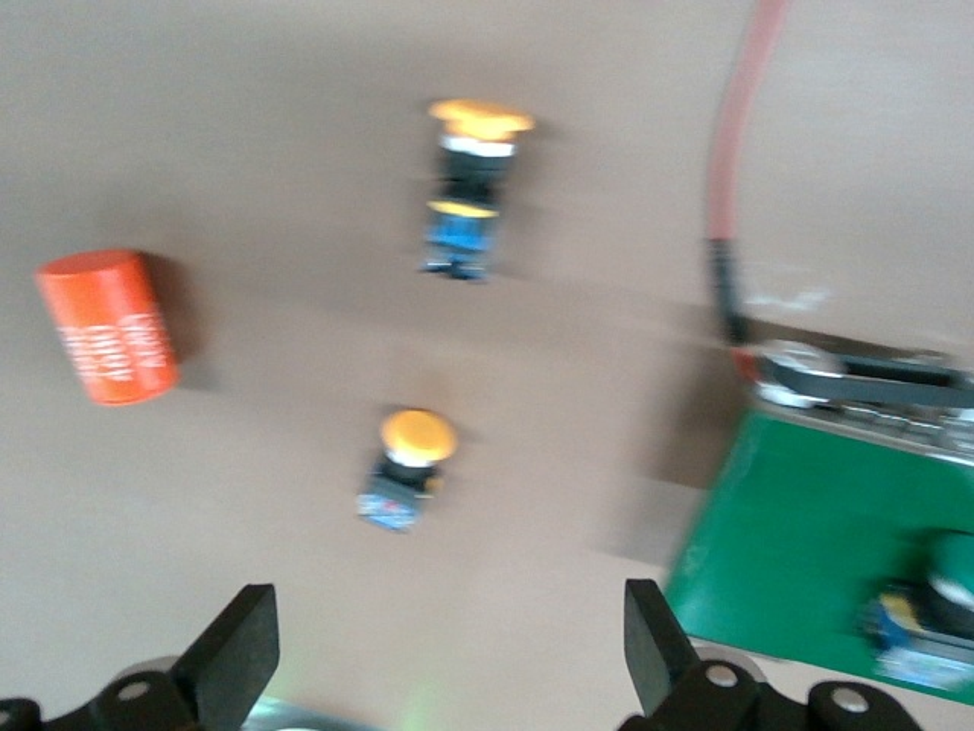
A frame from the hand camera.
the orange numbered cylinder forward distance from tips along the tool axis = 157 mm
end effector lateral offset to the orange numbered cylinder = left: 200 mm
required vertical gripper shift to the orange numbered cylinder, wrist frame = up: 89 mm
